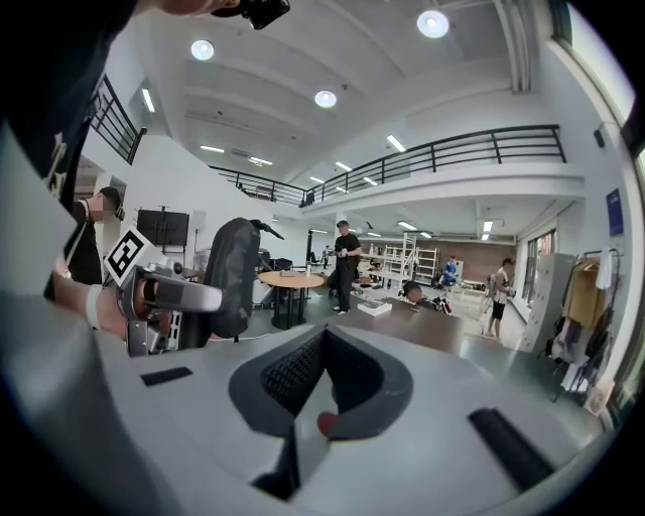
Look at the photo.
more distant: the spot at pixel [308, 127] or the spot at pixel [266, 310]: The spot at pixel [308, 127]
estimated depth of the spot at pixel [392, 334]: 84 cm
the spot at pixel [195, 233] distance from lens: 294 cm
